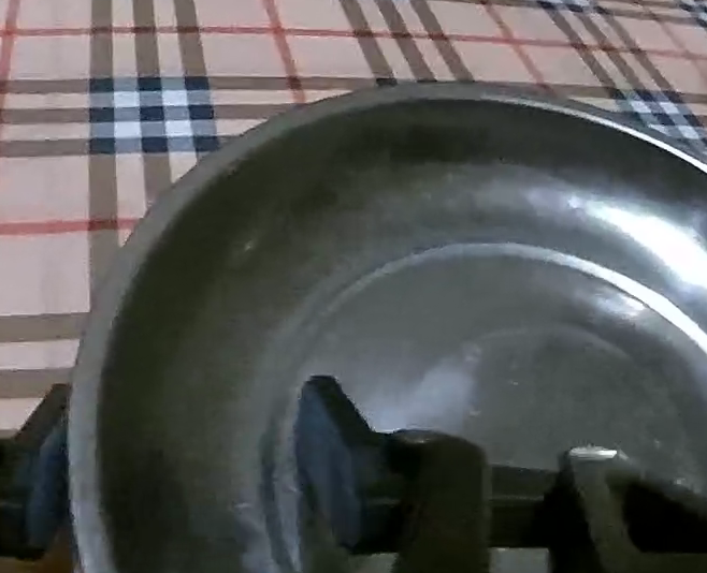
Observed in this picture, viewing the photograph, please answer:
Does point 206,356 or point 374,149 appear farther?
point 374,149

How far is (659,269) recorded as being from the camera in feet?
0.730

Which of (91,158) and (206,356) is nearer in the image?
(206,356)

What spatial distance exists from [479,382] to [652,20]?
25.5 cm

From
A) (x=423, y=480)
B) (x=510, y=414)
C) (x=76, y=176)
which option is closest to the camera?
(x=423, y=480)

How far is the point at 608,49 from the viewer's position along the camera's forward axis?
0.330 meters

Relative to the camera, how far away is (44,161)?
21.9 centimetres

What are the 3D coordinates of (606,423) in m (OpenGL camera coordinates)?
(0.065, -0.035, -0.197)

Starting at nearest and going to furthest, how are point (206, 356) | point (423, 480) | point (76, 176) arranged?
point (423, 480) < point (206, 356) < point (76, 176)

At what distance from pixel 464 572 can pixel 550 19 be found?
1.006 feet

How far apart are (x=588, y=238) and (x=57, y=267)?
0.146 metres

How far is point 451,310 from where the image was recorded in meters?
0.207

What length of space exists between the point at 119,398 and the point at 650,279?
0.154 meters

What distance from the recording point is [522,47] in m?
0.315

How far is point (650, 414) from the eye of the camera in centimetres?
20.1

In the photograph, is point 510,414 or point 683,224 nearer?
point 510,414

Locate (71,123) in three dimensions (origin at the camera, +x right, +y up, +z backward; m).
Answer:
(-0.086, 0.050, -0.233)

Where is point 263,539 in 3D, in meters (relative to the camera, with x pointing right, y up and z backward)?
(-0.016, -0.051, -0.154)

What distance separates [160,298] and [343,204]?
0.063m

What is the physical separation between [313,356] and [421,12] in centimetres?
18.6

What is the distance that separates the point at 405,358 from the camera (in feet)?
0.641

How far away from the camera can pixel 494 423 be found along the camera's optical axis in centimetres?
18.9

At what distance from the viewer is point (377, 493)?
10.7 cm
